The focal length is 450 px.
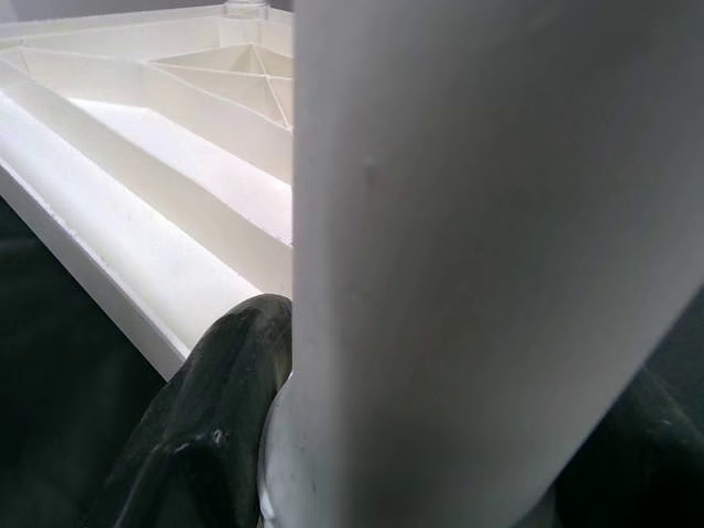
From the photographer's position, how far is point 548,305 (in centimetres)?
5.3

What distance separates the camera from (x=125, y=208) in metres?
0.180

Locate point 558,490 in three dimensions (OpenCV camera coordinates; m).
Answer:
(0.029, 0.033, 0.063)

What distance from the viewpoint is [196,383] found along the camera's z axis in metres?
0.062

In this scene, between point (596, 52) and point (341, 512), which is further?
point (341, 512)

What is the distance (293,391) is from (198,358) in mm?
15

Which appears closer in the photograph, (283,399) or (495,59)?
(495,59)

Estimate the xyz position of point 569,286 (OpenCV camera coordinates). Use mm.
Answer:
(26, 3, 52)

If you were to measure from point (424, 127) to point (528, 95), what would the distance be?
0.035 feet

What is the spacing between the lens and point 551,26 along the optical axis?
41 mm

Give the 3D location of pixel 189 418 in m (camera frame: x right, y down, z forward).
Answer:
(-0.021, 0.021, 0.057)

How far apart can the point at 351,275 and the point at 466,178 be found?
0.063 ft

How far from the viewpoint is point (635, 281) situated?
2.13 inches

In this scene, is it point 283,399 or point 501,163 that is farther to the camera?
point 283,399

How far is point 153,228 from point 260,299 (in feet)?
0.363

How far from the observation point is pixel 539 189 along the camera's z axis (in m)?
0.047

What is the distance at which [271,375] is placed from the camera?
69 mm

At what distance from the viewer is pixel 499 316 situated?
5.4cm

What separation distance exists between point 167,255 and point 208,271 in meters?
0.017

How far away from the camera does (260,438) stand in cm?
6.4
